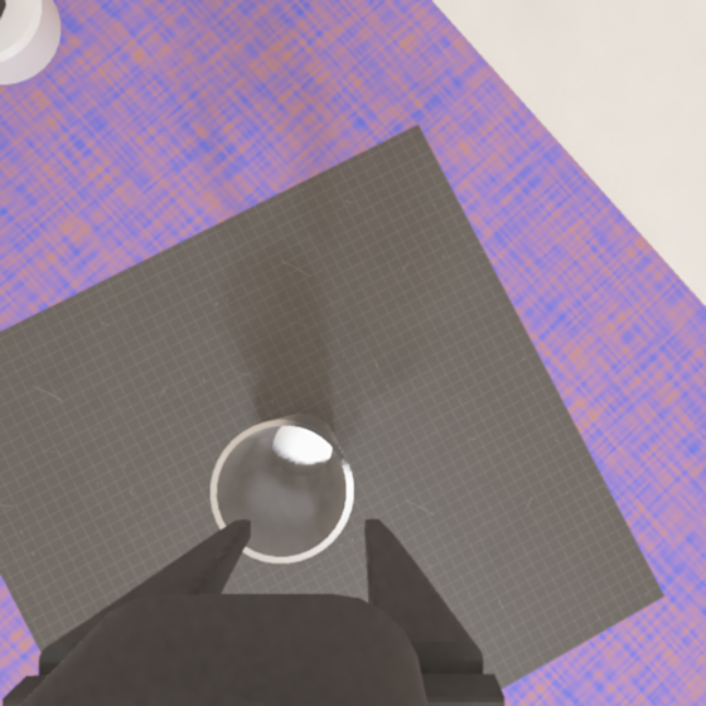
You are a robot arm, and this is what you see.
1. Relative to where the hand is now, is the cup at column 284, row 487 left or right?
Left.
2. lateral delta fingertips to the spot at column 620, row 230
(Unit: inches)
Right: 9 inches.
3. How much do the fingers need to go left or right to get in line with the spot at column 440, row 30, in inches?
Right: 4 inches.
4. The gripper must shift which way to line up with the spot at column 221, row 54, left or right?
Left.
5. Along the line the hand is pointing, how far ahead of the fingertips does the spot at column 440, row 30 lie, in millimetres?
142 millimetres.
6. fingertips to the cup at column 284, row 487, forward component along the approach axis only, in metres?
0.11 metres.
